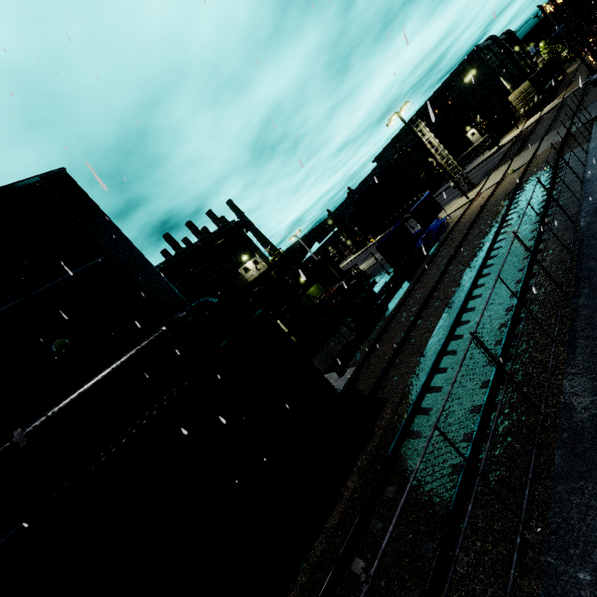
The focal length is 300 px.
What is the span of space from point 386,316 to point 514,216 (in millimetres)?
7992

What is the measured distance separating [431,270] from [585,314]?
35.2 ft

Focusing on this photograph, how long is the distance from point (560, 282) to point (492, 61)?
273 ft

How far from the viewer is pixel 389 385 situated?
10.5 metres

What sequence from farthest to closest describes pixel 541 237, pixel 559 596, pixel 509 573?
pixel 541 237 > pixel 509 573 > pixel 559 596

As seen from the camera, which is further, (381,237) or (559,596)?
(381,237)

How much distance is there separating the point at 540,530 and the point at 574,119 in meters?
29.7

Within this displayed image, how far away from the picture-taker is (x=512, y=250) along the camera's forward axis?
473 inches

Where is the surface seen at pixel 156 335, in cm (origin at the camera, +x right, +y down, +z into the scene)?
(-511, 132, 1072)

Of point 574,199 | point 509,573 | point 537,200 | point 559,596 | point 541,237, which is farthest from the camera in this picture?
point 537,200

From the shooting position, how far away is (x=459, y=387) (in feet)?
25.6

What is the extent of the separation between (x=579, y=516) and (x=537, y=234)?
1004 centimetres

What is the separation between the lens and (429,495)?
19.5 ft

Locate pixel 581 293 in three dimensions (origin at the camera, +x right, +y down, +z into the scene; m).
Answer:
(7.38, -0.13, 7.78)

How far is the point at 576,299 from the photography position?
7.68 m

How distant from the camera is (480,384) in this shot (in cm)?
732

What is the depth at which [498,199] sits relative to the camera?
19.8 m

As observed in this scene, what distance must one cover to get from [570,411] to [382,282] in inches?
802

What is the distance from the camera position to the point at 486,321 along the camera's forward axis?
30.7 ft

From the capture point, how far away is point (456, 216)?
25.1 meters

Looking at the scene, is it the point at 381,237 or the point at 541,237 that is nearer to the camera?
the point at 541,237

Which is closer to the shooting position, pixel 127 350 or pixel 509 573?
pixel 509 573

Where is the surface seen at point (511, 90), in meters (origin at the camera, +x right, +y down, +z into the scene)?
(43.36, -42.22, 60.72)
